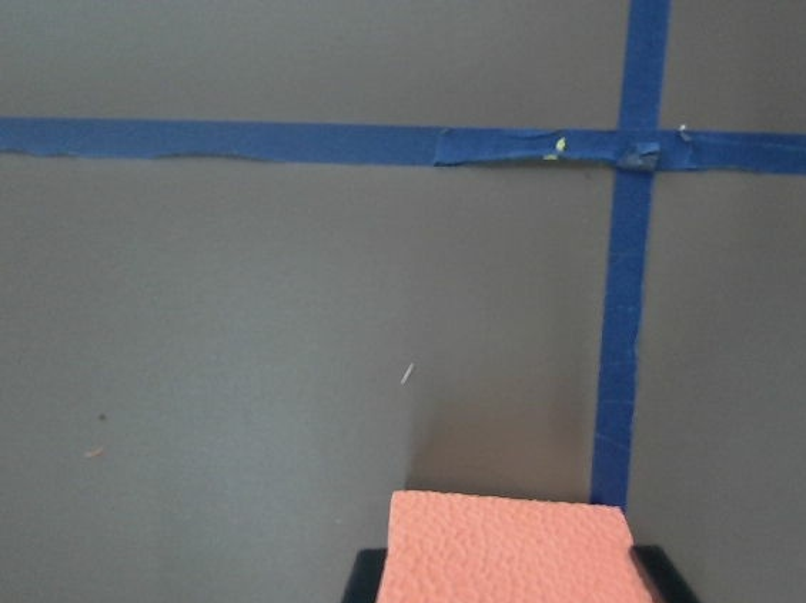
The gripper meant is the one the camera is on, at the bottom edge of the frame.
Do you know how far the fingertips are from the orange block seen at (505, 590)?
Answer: 23mm
